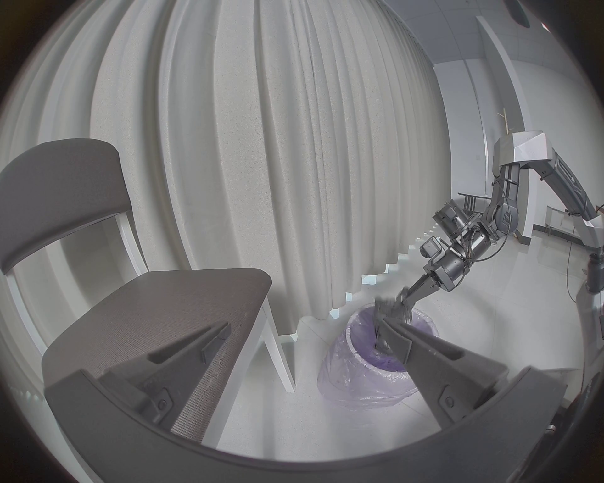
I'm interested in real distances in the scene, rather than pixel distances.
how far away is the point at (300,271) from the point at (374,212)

19.6 in.

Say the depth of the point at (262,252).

20.0 in.

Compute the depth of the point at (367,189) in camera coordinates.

29.7 in.

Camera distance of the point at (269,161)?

17.0 in.

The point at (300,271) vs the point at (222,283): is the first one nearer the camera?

No.

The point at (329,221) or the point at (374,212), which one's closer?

The point at (329,221).

